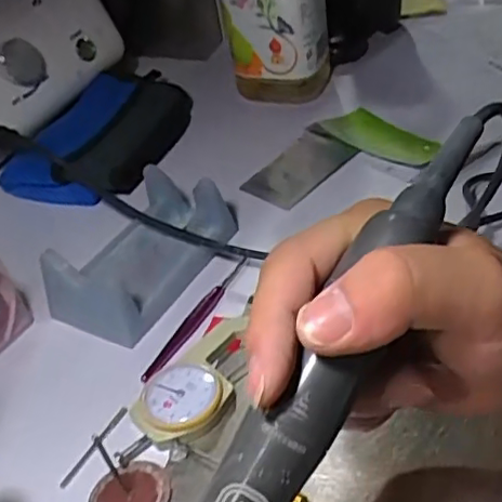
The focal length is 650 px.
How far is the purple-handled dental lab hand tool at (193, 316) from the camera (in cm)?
35.5
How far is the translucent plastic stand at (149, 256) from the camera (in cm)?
37.9
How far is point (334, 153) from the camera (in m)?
0.46
